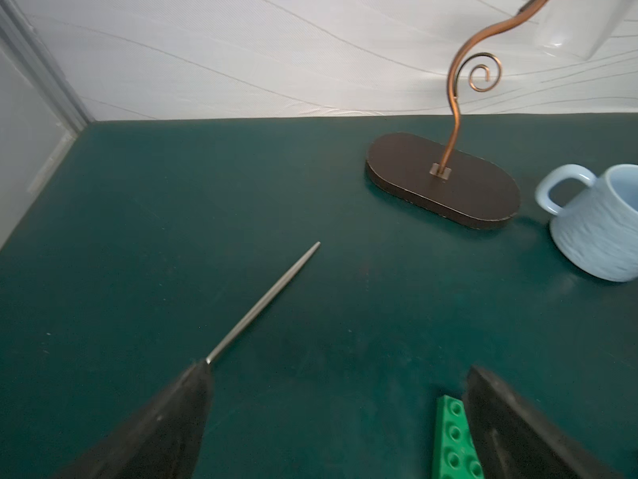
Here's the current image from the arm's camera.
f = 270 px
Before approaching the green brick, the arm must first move 89 millimetres to the right and 149 millimetres down.
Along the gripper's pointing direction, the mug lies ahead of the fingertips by 178 millimetres.
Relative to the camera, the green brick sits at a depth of 205 millimetres.
